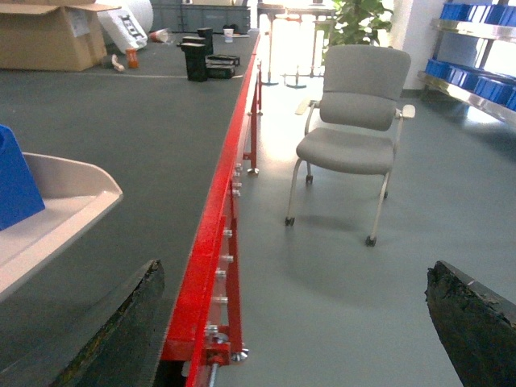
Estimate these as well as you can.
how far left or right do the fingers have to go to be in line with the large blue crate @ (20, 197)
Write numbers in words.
twenty-three centimetres to the left
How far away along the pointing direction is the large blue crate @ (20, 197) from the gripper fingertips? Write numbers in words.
seventeen centimetres
